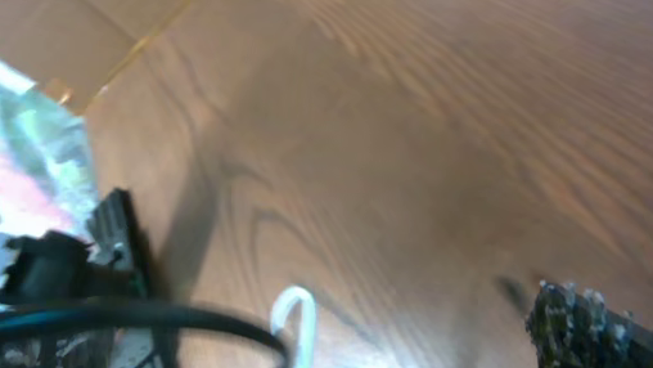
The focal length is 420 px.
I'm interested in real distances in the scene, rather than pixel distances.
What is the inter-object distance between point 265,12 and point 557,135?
496 millimetres

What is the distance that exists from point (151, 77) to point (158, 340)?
522 millimetres

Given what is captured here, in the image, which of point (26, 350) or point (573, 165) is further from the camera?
point (573, 165)

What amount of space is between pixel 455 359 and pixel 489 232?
10.4 centimetres

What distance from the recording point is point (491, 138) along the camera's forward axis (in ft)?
1.256

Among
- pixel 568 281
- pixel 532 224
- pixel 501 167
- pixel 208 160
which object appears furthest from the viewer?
pixel 208 160

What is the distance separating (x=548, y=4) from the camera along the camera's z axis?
41.4 cm

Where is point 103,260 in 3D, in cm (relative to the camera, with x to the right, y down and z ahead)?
(-30.1, 10.3, 54.9)

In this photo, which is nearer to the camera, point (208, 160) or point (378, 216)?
point (378, 216)

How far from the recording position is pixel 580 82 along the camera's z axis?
0.365 meters

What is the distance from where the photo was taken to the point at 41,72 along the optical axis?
2.665 feet

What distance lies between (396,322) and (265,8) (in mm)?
546

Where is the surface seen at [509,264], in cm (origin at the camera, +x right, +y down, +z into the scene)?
(14.2, 6.2, 32.9)

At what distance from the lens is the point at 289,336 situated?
0.397 meters

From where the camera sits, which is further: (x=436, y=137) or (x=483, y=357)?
(x=436, y=137)

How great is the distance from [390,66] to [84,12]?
2.117 ft

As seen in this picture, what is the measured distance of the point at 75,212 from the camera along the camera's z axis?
103.7cm

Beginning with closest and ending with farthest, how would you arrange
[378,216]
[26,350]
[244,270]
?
[26,350] → [378,216] → [244,270]

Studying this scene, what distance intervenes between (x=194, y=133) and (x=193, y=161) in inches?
2.19

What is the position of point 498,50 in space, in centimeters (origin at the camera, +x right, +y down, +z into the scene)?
(17.1, -13.3, 42.1)

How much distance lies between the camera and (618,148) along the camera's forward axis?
32.7 centimetres

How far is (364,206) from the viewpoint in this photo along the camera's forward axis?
419 millimetres

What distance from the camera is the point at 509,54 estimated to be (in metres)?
0.412
